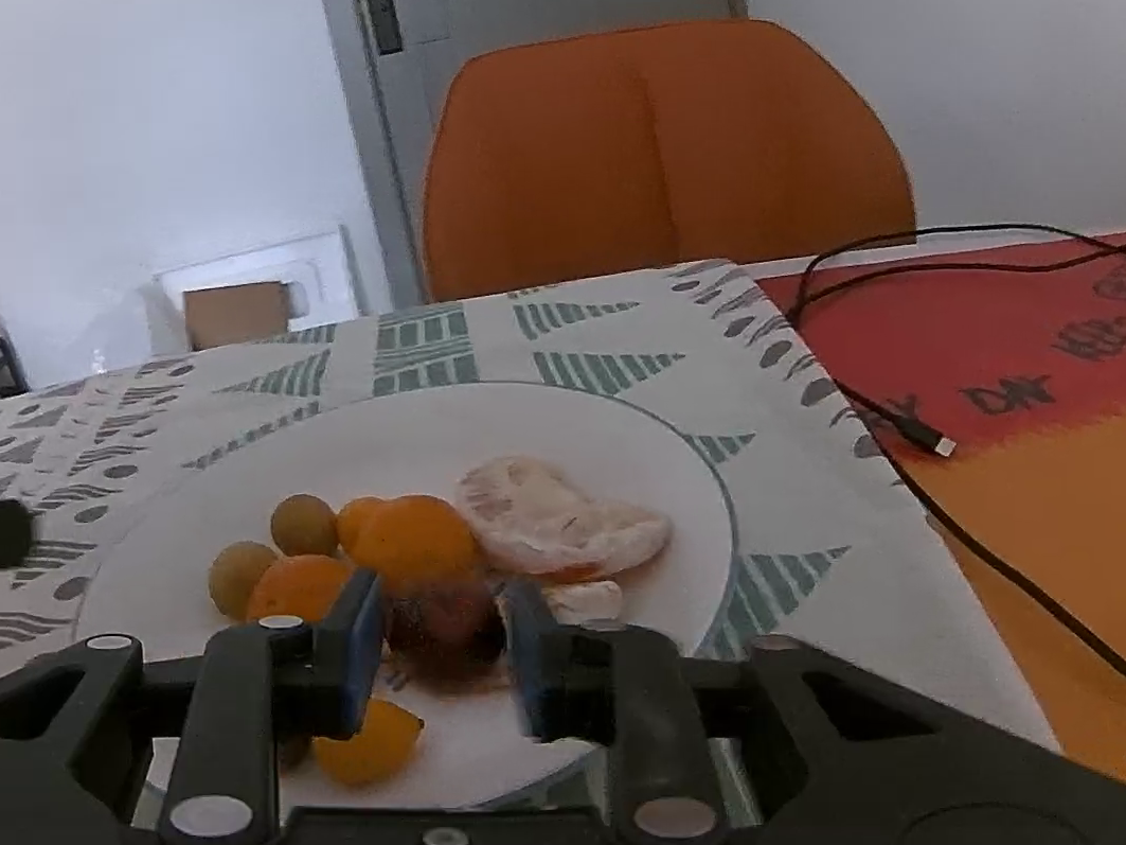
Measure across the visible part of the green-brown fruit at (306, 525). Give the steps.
Actual span ~ 2.4 cm
Edges: (271, 525), (336, 525)
Apparent span = 336 - 271 = 65 px
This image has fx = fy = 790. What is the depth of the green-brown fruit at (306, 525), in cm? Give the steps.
Distance = focal length * actual span / apparent span = 790 * 2.4 / 65 = 29.2 cm
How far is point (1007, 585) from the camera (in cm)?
20.7
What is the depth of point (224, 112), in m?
1.620
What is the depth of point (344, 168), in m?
1.674
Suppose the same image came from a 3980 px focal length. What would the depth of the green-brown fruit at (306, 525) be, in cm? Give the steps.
Distance = focal length * actual span / apparent span = 3980 * 2.4 / 65 = 147.0 cm
